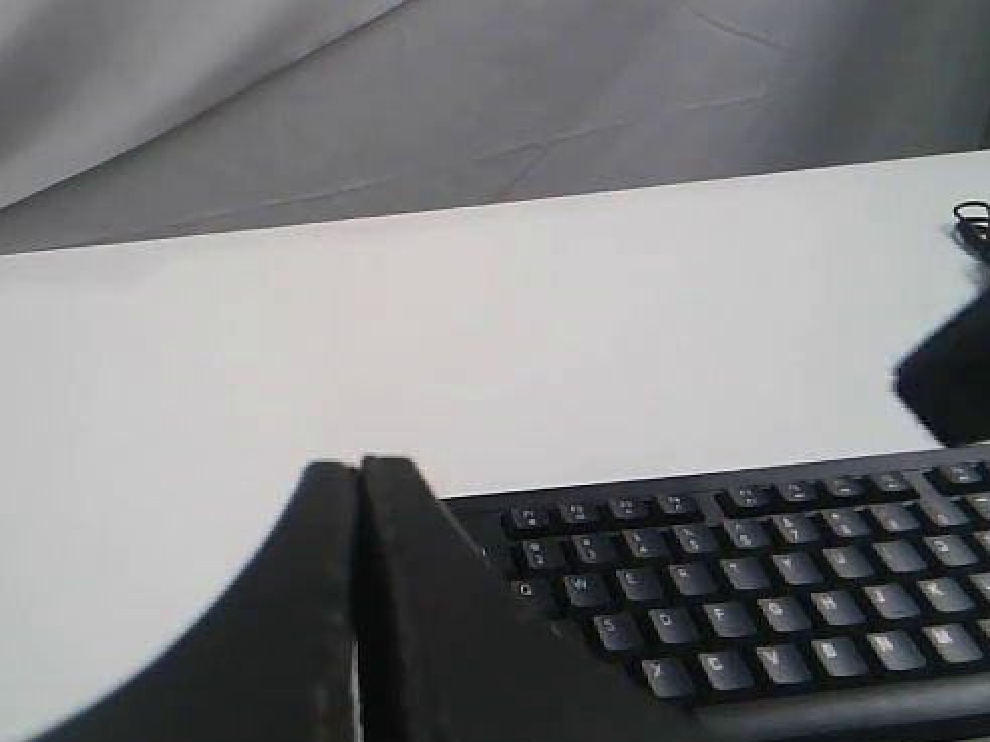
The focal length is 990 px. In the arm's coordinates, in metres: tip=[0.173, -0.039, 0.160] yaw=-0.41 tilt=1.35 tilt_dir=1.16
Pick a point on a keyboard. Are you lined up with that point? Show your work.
Keyboard: at (757, 596)
Where the gripper would land, going straight down: below the image
Gap right in the image ≈ 0.133 m
Gap up in the image ≈ 0.150 m
Image right, in the arm's axes = (cos(yaw), sin(yaw)) = (cos(-0.41), sin(-0.41)) = (0.917, -0.399)
Image up, in the arm's axes = (-sin(yaw), cos(yaw)) = (0.399, 0.917)
Move = gap right · image right + gap up · image up = 0.133 · (0.917, -0.399) + 0.150 · (0.399, 0.917) = (0.182, 0.084) m
Target = tip + move = (0.173, -0.039) + (0.182, 0.084) = (0.355, 0.045) m
Length of the move = √(0.182² + 0.084²) = 0.200 m
Lined up (within 0.02 m)? 0.200 ≥ 0.02, so no
